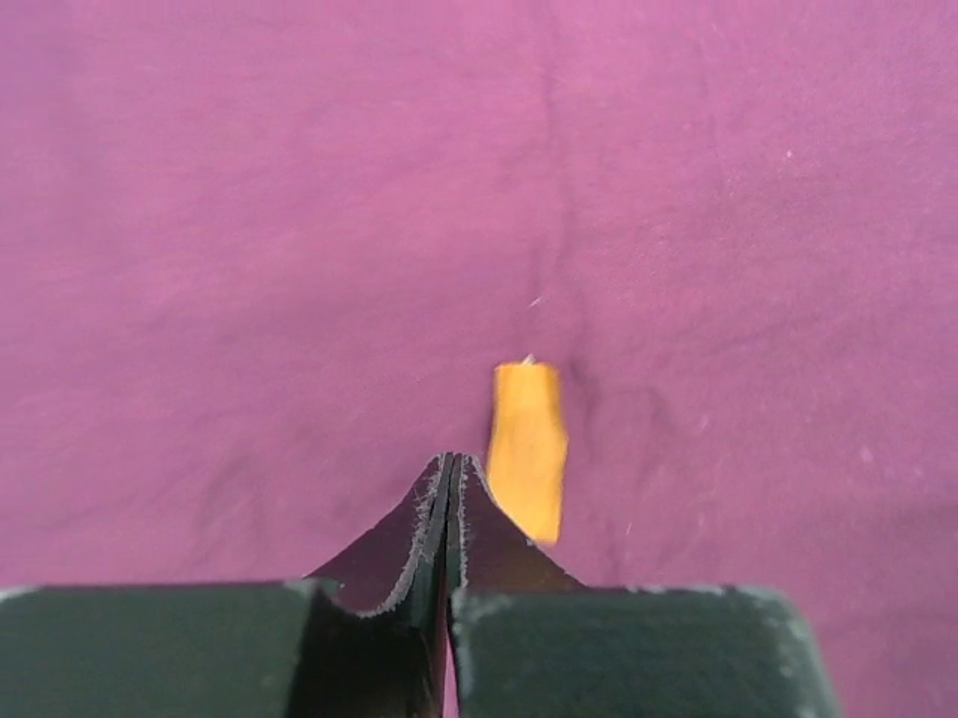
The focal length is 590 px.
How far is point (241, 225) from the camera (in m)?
0.18
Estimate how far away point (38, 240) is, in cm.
18.4
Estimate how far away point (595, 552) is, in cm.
18.8
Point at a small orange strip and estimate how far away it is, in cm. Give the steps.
Position in the image: (530, 442)
Opposite edges: (490, 447), (564, 453)
Span in pixels = √((564 - 490)² + (453 - 447)²) = 74 px
Actual span ≈ 2.3 cm
Distance from the camera = focal length · actual span / span in pixels = 590 · 2.3 / 74 = 18.3 cm
